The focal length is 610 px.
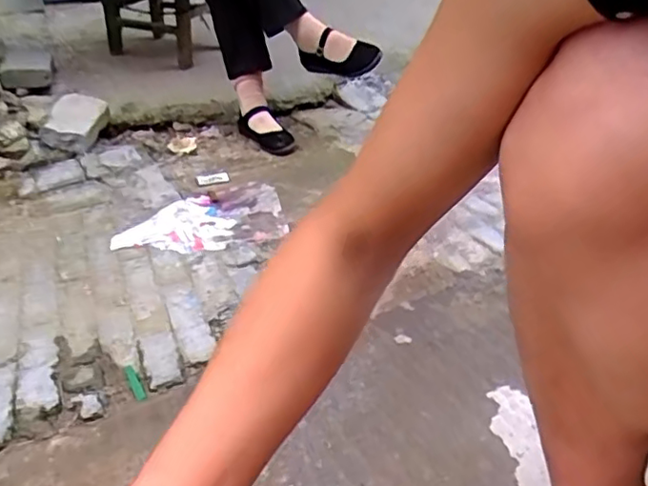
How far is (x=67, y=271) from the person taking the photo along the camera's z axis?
106.7 centimetres

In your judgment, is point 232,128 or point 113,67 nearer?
point 232,128

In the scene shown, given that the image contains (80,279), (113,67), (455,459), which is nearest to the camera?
(455,459)

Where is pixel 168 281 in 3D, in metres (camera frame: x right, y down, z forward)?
(-0.257, 0.064, 1.013)

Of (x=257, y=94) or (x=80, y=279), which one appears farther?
(x=257, y=94)

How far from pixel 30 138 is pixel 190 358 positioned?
3.297 ft

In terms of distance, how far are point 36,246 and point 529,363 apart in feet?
3.510

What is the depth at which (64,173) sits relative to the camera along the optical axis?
1452 millimetres

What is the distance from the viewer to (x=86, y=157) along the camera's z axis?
4.966 ft

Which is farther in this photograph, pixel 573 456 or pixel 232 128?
pixel 232 128

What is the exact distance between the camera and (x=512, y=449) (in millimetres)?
674

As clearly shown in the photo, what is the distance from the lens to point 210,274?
1.023 meters

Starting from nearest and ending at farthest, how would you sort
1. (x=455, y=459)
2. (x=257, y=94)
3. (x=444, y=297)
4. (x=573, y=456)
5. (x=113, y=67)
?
(x=573, y=456), (x=455, y=459), (x=444, y=297), (x=257, y=94), (x=113, y=67)

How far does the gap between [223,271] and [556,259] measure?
84.6 centimetres

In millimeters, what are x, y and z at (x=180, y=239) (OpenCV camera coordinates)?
(-270, -6, 1154)

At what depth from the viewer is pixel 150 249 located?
1123 millimetres

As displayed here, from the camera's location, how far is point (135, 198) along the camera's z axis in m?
1.302

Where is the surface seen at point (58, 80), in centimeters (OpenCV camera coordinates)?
(-79.7, -48.8, 184.1)

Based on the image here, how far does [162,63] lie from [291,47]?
53.3 cm

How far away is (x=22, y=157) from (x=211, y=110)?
53.2 cm

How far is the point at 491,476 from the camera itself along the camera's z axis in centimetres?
64.2

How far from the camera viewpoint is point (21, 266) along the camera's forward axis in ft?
3.641

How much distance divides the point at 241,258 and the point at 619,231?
896 mm
